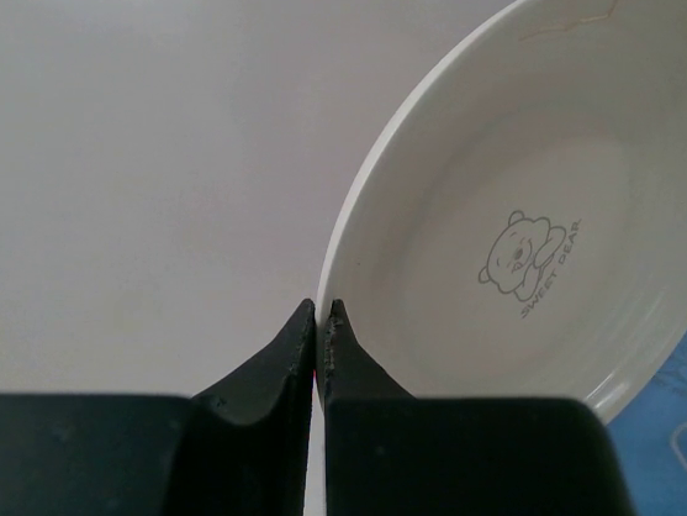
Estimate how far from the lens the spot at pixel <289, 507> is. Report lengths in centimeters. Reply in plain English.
The camera is separated from the spot at pixel <289, 507> by 7.4 cm.

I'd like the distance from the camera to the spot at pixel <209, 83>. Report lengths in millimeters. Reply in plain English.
Measured from the camera, the spot at pixel <209, 83> is 318 mm away.

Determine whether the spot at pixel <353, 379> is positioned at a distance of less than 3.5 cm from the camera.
nope

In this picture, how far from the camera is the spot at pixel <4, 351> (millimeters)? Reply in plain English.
Seen from the camera, the spot at pixel <4, 351> lies at a depth of 371 mm.

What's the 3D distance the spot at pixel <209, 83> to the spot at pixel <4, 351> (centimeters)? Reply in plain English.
The spot at pixel <209, 83> and the spot at pixel <4, 351> sit about 26.2 cm from each other.

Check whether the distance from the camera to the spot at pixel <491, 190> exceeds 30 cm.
nope

